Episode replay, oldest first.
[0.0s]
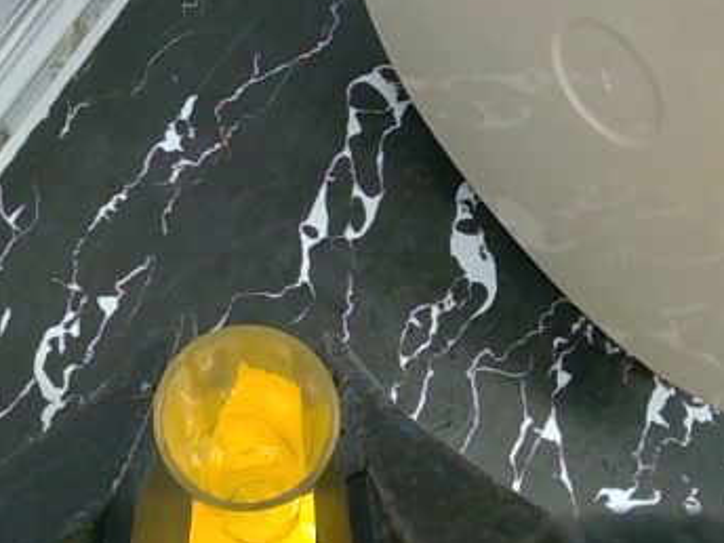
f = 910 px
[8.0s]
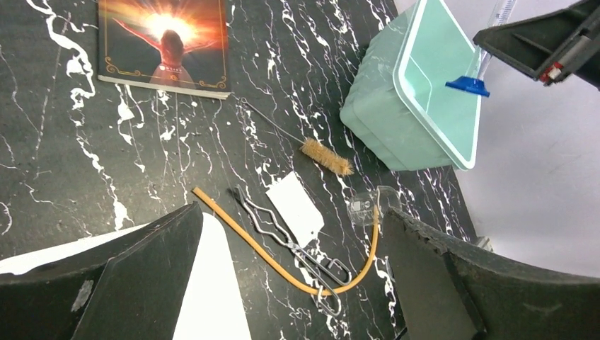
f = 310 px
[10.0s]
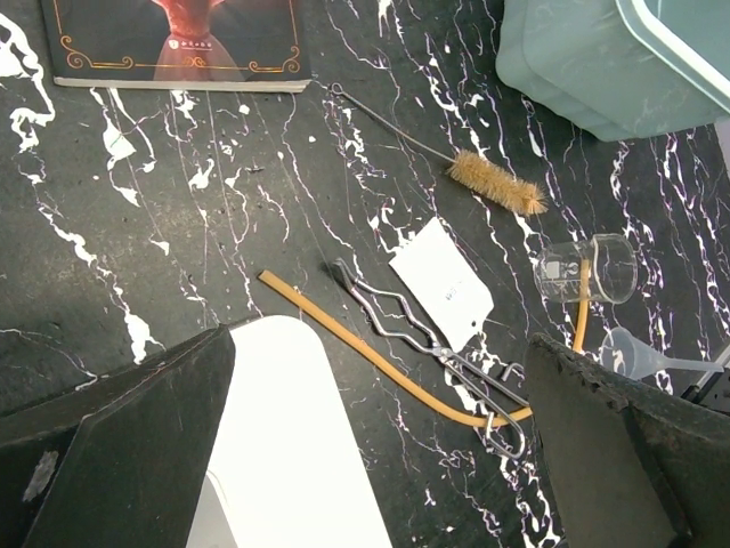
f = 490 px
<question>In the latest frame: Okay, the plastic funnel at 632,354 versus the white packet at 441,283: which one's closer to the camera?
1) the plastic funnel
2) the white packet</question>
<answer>2</answer>
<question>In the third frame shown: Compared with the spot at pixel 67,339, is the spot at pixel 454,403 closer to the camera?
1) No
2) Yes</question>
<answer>1</answer>
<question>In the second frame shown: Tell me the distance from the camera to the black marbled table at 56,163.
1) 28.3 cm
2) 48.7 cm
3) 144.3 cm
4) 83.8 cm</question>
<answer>1</answer>
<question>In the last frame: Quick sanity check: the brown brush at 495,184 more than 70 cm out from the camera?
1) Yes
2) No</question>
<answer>2</answer>
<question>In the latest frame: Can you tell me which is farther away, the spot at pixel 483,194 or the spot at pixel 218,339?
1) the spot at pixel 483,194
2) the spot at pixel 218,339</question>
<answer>1</answer>
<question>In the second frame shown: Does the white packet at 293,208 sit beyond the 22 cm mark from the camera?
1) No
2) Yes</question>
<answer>2</answer>
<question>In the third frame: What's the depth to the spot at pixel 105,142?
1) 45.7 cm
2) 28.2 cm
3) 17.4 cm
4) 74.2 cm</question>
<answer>2</answer>
